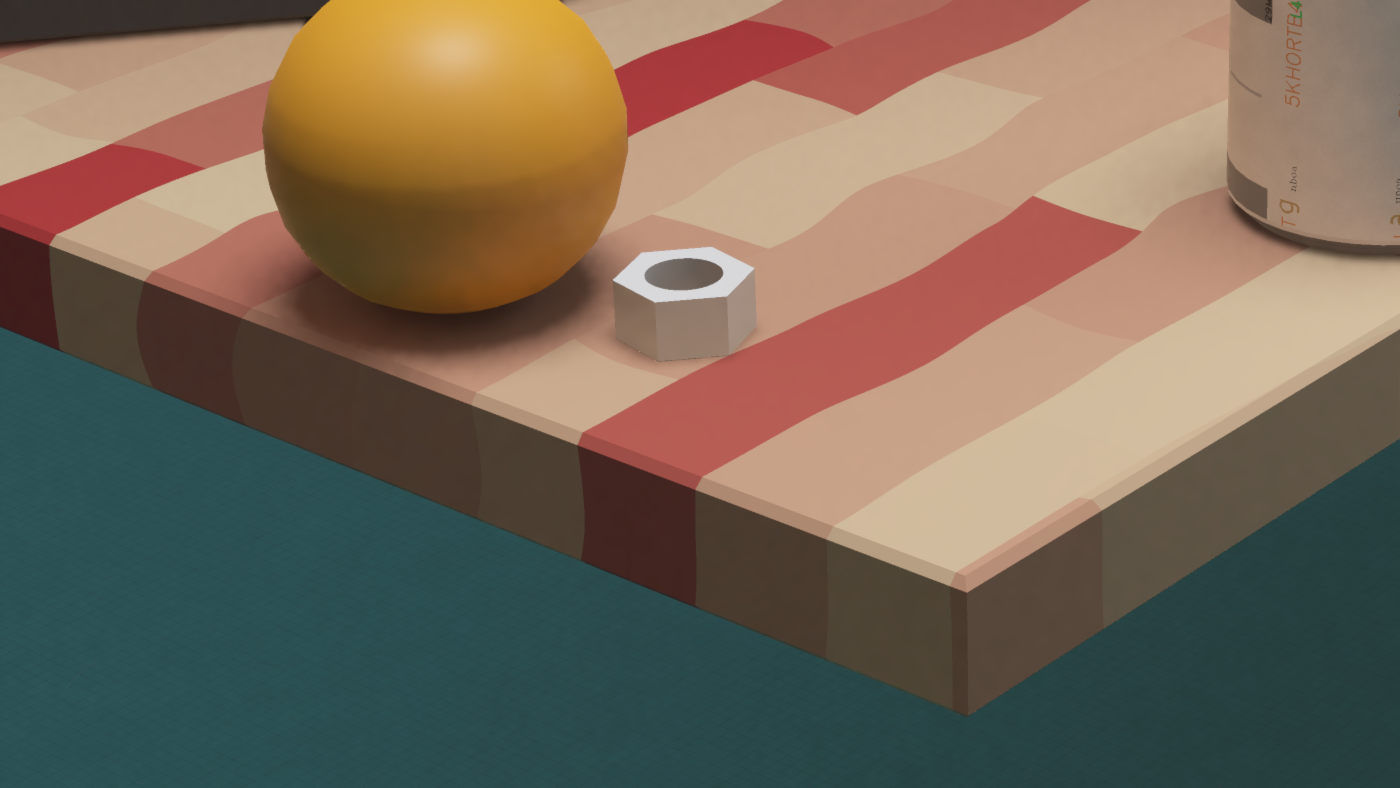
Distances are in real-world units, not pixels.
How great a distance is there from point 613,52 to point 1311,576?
1.434 m

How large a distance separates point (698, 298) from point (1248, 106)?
0.132 meters

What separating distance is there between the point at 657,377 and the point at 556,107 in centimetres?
5.9

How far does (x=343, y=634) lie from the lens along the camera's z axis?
231.0 cm

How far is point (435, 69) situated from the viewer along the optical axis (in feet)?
2.568

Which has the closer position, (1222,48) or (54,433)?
(1222,48)

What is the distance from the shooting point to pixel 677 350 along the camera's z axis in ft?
2.616

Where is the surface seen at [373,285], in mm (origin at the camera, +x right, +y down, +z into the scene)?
(-67, -22, 802)

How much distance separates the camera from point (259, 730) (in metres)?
2.213

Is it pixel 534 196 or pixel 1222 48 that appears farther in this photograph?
pixel 1222 48

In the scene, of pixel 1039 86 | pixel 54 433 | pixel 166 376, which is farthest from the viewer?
pixel 54 433

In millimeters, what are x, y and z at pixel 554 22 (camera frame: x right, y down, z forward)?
(-30, -76, 800)

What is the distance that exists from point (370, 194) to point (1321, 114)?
0.661 feet

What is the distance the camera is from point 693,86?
36.93 inches

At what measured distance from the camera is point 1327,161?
0.823 meters

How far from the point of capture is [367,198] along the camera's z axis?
786 mm

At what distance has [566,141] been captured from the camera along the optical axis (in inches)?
31.15
